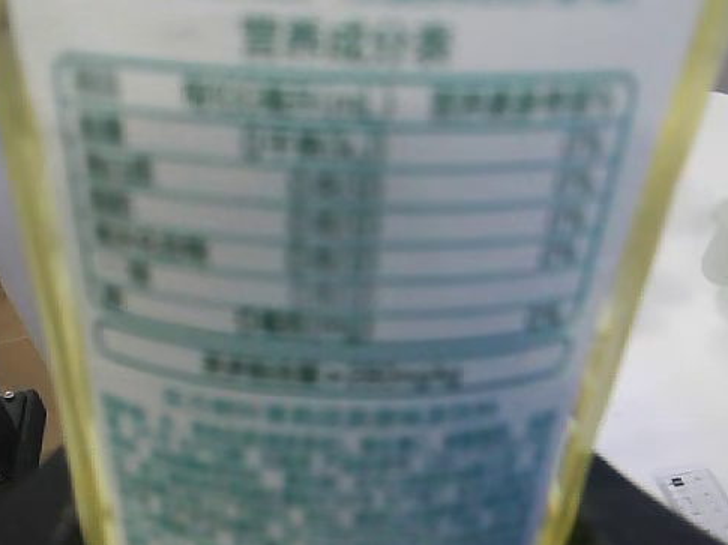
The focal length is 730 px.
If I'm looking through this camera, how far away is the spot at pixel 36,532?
0.076 m.
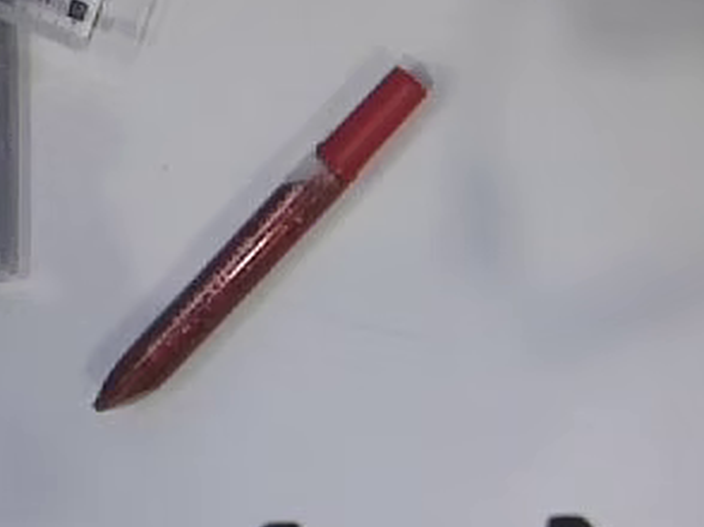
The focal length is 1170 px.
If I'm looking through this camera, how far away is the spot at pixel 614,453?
0.316 m.
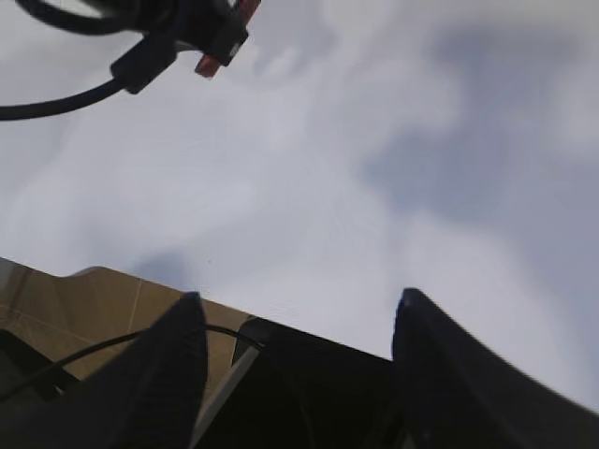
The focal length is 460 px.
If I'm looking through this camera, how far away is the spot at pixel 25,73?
0.534 m.
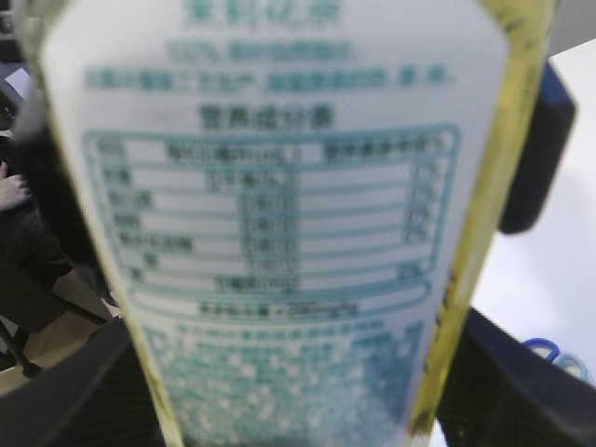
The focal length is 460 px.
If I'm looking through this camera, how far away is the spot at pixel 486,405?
0.085 m.
